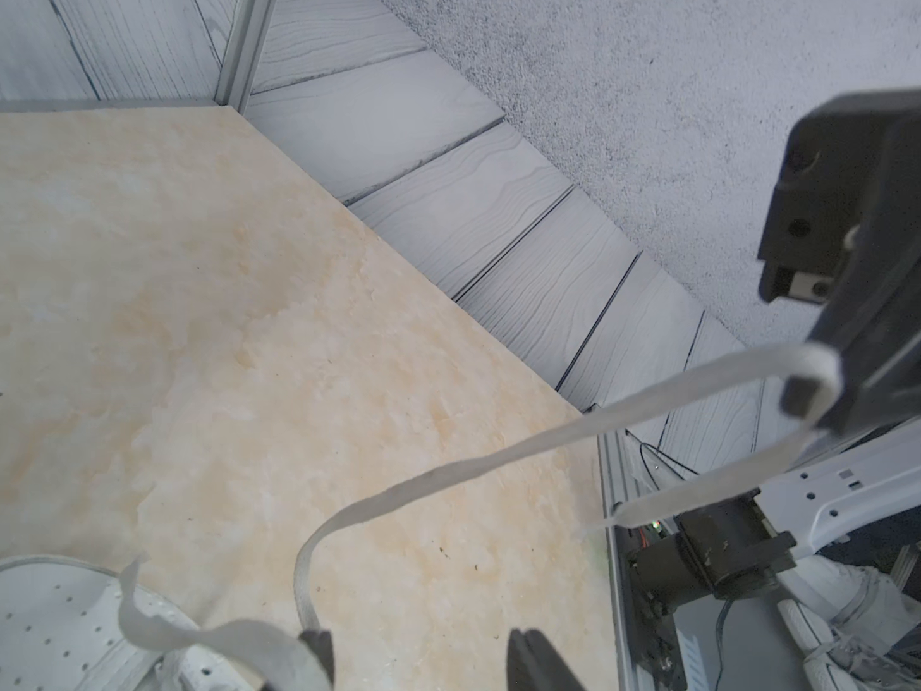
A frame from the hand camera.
Q: Should the hand be moved left or right to match up with the sneaker at pixel (9, 671)?
A: Compared with the jaws, the sneaker at pixel (9, 671) is off to the left.
Q: Tool tip moves 6cm along its heading. Still short of the sneaker at pixel (9, 671) afterwards? True or false?
A: false
